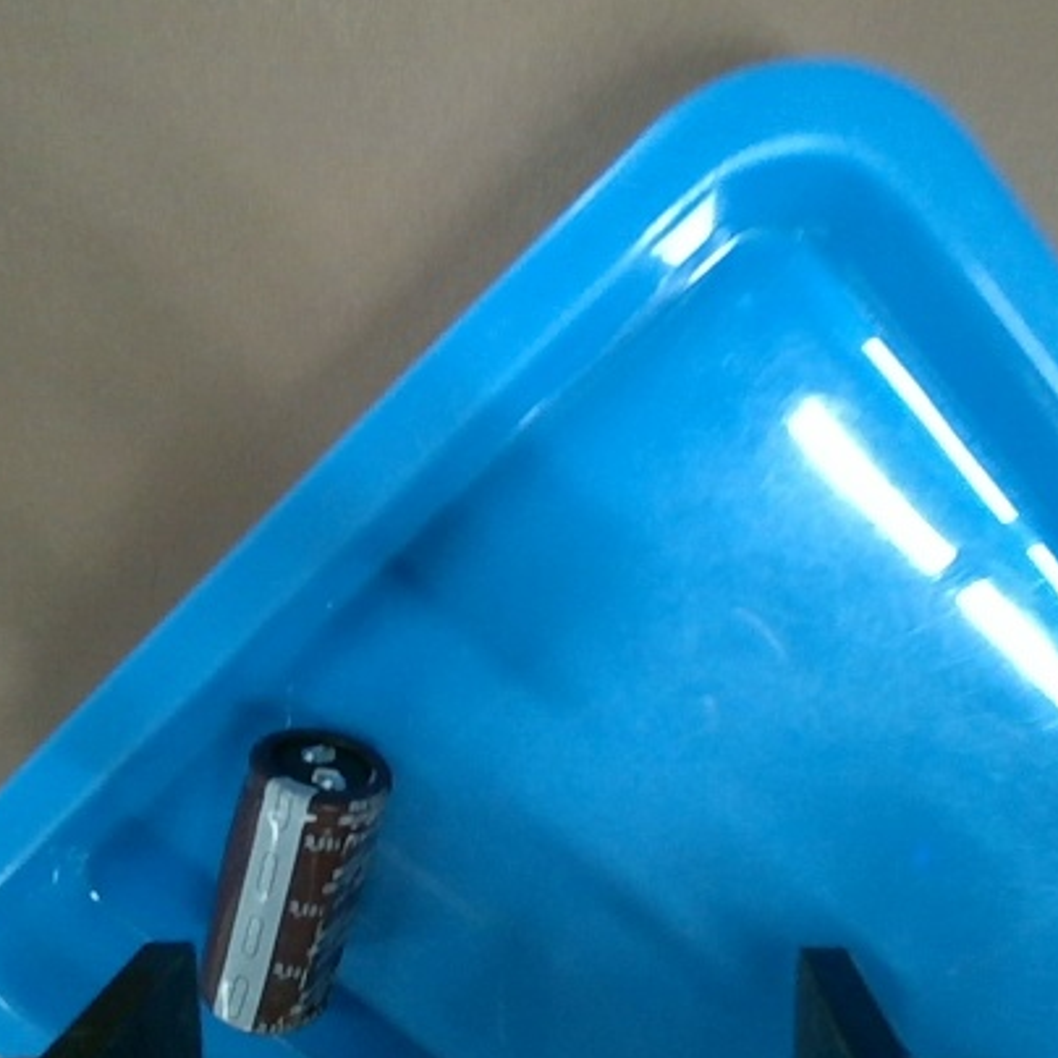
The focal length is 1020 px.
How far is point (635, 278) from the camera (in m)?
0.170
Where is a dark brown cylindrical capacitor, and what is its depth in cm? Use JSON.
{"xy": [318, 792], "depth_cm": 20.2}
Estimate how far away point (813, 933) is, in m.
0.245
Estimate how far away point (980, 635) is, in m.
0.219
